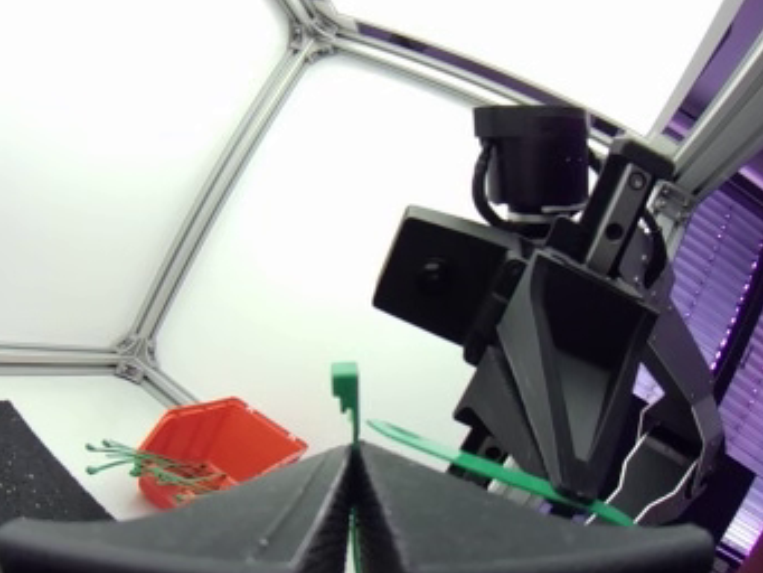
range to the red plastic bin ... 760 mm.
